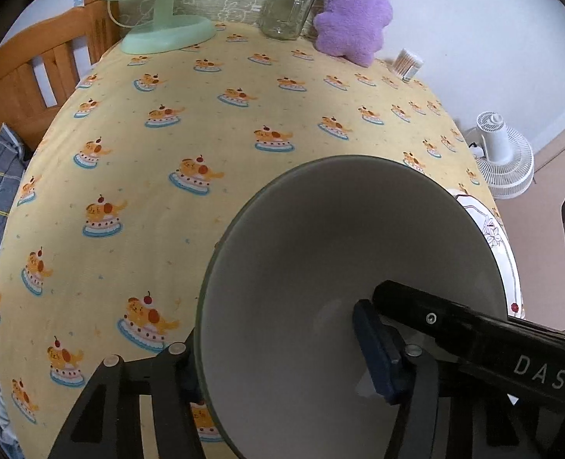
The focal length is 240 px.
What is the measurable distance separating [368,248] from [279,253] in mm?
48

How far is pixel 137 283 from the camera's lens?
13.6 centimetres

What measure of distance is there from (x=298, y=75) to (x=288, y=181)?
0.956ft

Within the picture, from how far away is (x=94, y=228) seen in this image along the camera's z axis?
14.0 cm

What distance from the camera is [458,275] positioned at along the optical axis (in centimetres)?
9.3

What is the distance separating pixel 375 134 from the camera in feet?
0.876

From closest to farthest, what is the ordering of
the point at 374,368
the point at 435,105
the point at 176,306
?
the point at 374,368
the point at 176,306
the point at 435,105

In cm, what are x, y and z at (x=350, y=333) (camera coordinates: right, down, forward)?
(3.5, 5.4, 11.2)

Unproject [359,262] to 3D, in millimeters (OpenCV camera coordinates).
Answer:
(37, 16, 112)

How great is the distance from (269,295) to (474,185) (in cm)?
41.1

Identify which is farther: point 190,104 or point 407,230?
point 190,104

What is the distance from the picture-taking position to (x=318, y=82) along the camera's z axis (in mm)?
288

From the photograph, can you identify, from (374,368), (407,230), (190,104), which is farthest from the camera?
(190,104)

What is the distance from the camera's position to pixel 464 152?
0.349m

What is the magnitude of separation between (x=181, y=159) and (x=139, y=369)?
0.540ft

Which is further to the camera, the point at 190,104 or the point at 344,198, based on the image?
the point at 190,104

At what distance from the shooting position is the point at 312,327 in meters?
0.105

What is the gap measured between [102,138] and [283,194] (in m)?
0.216

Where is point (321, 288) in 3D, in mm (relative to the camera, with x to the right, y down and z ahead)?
(18, 28, 109)

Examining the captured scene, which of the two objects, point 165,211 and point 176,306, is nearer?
point 176,306

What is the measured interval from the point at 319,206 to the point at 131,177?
16.1cm

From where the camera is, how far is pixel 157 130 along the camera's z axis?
18.9 centimetres

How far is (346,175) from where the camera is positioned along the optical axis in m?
0.087
